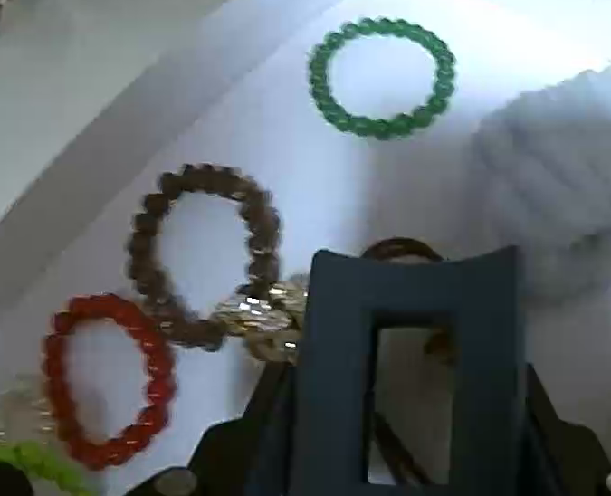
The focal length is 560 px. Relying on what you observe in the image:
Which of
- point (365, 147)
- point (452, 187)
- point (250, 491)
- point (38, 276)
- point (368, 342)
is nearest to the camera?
point (250, 491)

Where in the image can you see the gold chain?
[261, 317]

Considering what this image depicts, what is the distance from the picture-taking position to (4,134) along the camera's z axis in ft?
6.142

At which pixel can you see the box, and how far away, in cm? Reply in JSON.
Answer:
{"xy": [236, 121], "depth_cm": 22.4}

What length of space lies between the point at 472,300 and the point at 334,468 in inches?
1.77

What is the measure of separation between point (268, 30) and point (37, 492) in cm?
20.2

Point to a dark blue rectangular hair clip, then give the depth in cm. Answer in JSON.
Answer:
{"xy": [408, 403], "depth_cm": 14.7}

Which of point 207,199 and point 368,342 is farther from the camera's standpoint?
point 207,199

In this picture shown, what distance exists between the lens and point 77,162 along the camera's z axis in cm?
21.9

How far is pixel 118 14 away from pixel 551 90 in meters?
2.136

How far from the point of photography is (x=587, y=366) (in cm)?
13.2

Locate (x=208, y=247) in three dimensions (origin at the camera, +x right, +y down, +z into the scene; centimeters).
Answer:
(-3.5, 0.0, 19.7)

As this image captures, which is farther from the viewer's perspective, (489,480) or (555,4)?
(555,4)

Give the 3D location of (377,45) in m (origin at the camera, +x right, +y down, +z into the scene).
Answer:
(0.028, -0.082, 0.212)

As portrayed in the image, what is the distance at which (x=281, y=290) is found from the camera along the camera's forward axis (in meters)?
0.175

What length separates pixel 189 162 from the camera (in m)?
0.220

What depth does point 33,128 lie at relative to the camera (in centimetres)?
178.5

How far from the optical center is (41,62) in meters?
2.018

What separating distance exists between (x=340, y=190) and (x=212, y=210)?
0.164ft

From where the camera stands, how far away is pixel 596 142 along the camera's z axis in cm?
12.4
